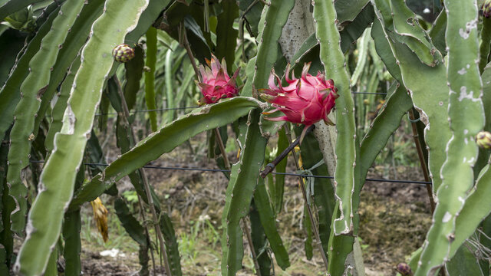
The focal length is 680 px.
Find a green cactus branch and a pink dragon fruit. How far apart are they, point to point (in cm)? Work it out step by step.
Green cactus branch: at (166, 142), depth ≈ 107.2 cm
Pink dragon fruit: at (301, 97), depth ≈ 101.6 cm
Gap across the image ≈ 22.1 cm
Depth gap = 107.2 - 101.6 = 5.6 cm
Total distance = √(gap across the image² + depth gap²) = √(22.1² + 5.6²) = 22.8 cm
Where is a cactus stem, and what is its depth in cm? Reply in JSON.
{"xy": [306, 204], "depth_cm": 150.2}
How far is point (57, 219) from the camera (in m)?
0.857
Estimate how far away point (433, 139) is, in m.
0.937
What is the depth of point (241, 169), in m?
1.070
